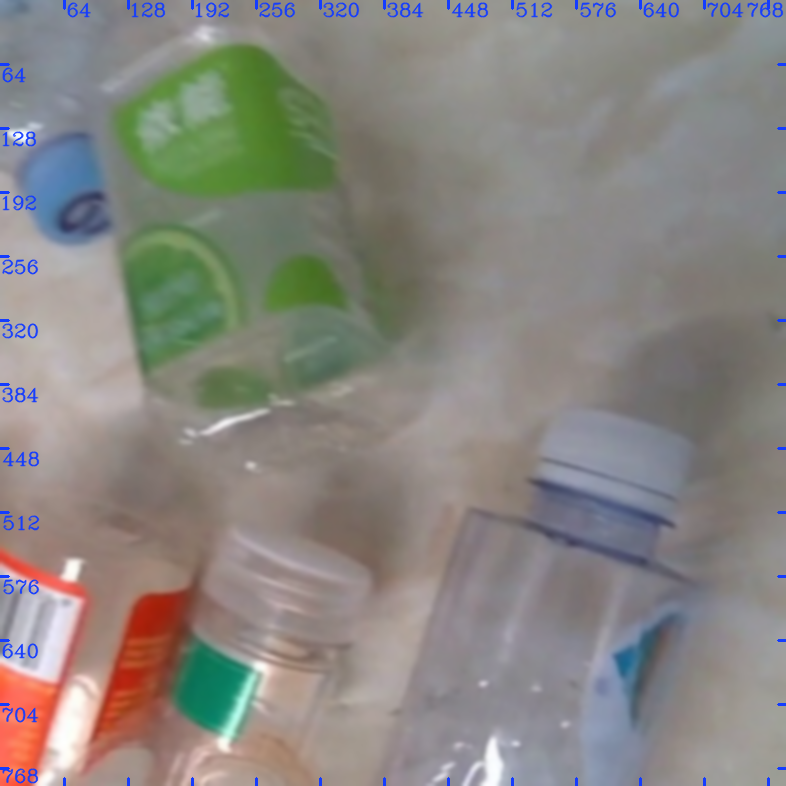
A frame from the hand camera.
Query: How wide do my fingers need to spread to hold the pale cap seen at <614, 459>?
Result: Roughly 0.018 m.
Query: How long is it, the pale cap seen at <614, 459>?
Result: Roughly 0.031 m.
